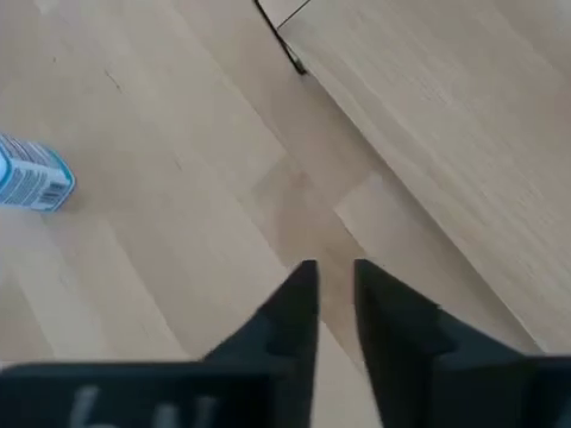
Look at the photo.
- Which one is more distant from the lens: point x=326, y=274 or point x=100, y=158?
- I'd go with point x=100, y=158.
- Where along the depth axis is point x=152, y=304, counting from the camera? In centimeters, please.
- Looks like 27.9 centimetres.
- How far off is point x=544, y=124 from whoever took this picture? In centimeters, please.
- Close to 17.0 centimetres.
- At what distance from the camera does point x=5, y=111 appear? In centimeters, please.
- 34.5 centimetres, roughly.
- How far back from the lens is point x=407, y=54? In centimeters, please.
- Close to 19.4 centimetres.
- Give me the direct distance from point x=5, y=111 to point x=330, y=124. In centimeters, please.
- Somewhere around 28.9 centimetres.
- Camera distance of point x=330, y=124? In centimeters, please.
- Somewhere near 25.0 centimetres.
